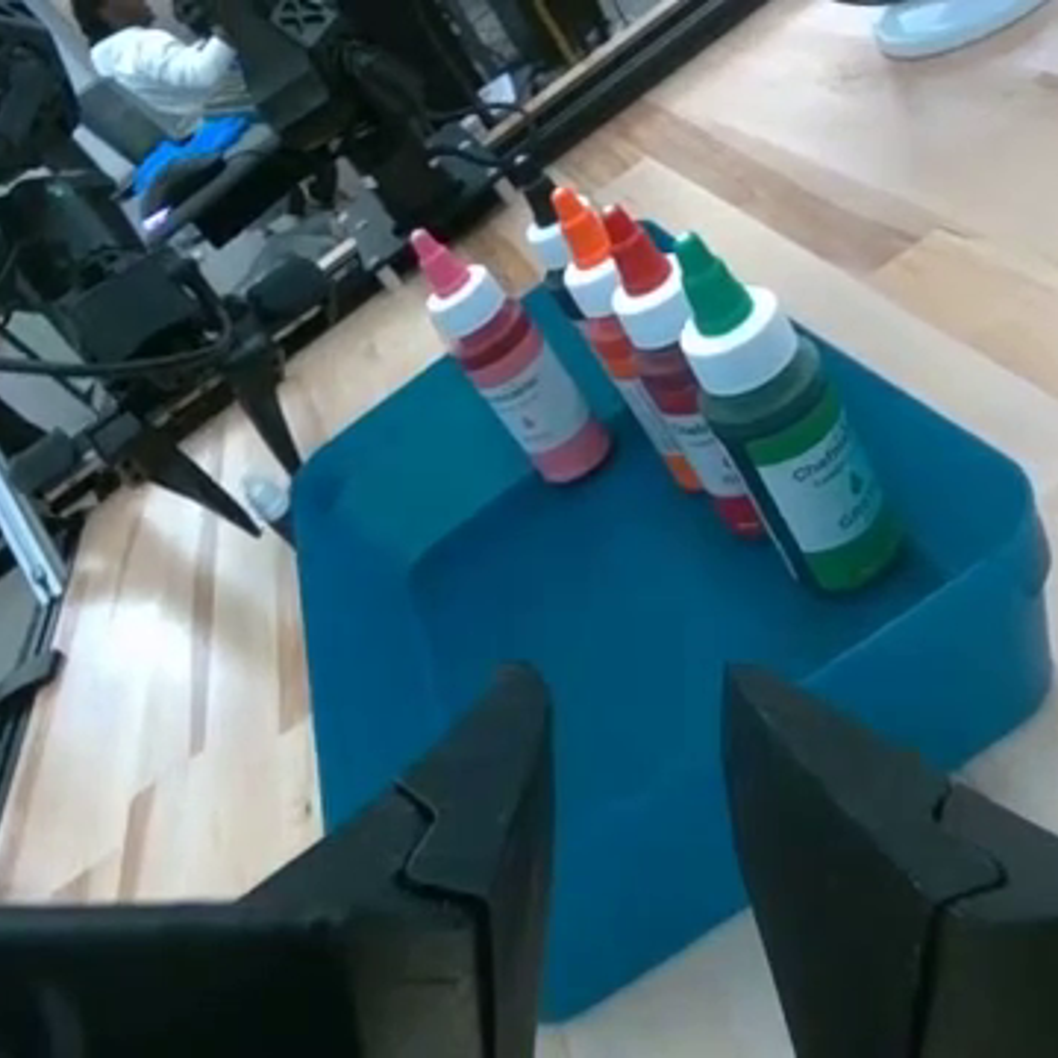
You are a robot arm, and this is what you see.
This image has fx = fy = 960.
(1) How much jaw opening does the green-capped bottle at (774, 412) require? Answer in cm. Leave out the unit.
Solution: 3.1
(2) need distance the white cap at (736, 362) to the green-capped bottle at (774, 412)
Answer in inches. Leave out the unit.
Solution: 0.7
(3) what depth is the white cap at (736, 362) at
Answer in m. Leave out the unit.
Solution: 0.239
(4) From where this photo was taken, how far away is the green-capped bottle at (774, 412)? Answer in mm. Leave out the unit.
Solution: 244
